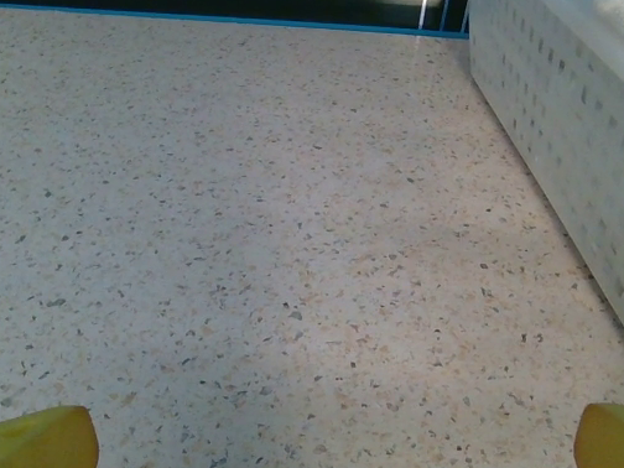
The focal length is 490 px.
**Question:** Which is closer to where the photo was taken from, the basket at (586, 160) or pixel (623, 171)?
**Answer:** Pixel (623, 171)

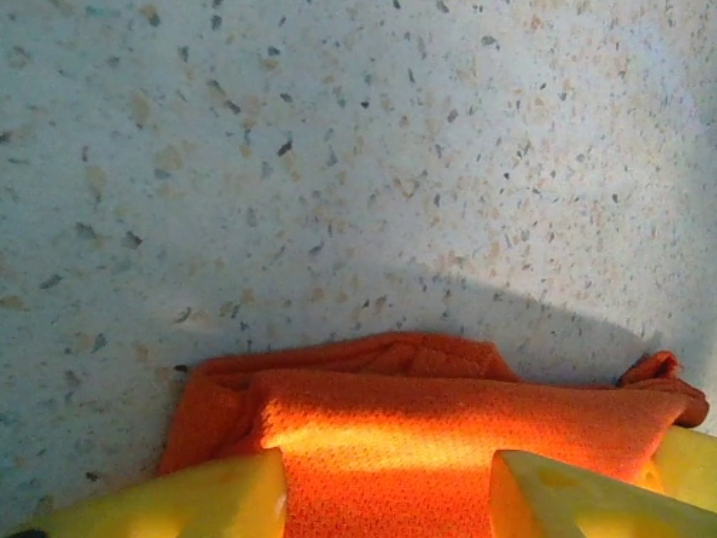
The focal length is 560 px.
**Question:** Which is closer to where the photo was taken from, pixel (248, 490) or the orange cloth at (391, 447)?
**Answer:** Pixel (248, 490)

